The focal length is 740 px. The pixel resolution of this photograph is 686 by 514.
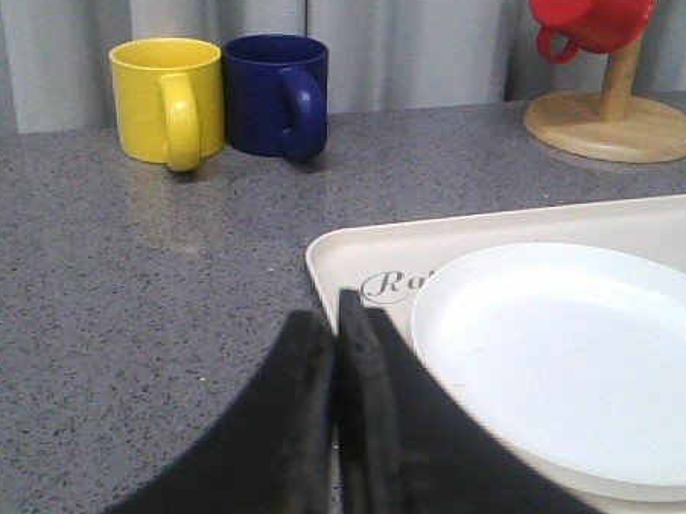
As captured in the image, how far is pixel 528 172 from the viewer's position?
60.1cm

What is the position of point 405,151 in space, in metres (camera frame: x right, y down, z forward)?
(0.053, -0.090, 0.633)

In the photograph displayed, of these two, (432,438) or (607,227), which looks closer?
(432,438)

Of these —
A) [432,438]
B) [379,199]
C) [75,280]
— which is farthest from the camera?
[379,199]

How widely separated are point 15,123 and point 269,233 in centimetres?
30.7

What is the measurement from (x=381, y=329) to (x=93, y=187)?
0.493 metres

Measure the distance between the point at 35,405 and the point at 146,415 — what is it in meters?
0.055

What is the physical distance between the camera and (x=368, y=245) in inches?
19.39

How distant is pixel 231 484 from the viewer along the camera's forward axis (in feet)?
0.236

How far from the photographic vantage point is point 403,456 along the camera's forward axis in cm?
7.6

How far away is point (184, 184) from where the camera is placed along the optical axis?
56.7 centimetres

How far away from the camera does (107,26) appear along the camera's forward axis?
2.120 ft

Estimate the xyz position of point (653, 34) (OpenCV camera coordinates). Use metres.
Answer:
(0.320, -0.230, 0.760)

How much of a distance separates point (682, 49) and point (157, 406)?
26.06 inches

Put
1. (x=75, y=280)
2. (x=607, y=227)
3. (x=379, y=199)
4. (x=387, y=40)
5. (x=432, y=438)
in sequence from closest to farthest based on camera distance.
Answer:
(x=432, y=438) → (x=75, y=280) → (x=607, y=227) → (x=379, y=199) → (x=387, y=40)

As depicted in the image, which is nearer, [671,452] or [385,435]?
[385,435]

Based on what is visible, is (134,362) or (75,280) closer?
(134,362)

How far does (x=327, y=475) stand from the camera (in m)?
0.096

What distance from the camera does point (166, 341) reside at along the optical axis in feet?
1.331

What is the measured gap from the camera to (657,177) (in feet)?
1.960

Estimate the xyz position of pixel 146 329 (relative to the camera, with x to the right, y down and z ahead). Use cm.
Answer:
(-10.8, 3.9, 41.4)

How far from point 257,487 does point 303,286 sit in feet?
1.257

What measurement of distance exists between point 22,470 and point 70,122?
0.403 meters
